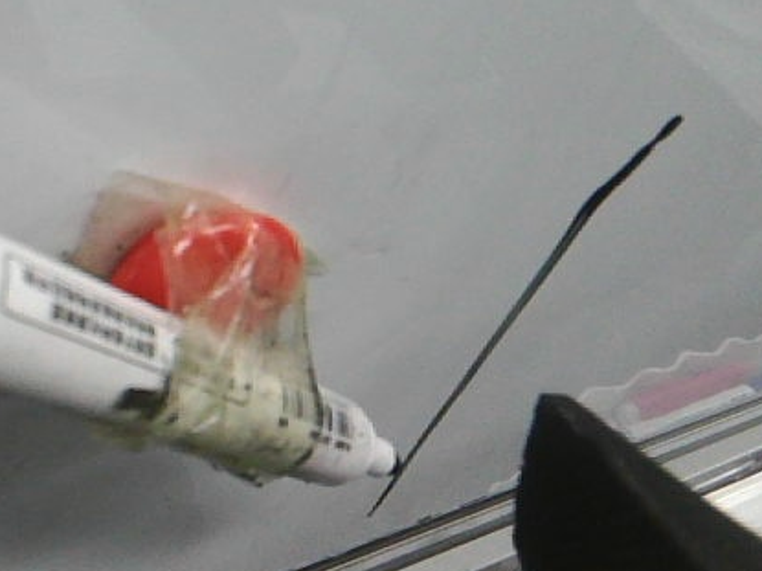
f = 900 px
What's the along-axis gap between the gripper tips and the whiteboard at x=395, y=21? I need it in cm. 1.9cm.
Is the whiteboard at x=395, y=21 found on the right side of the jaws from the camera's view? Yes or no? Yes.
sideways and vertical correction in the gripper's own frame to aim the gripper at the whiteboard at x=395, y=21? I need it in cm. Right by 1.8cm, up by 5.2cm.
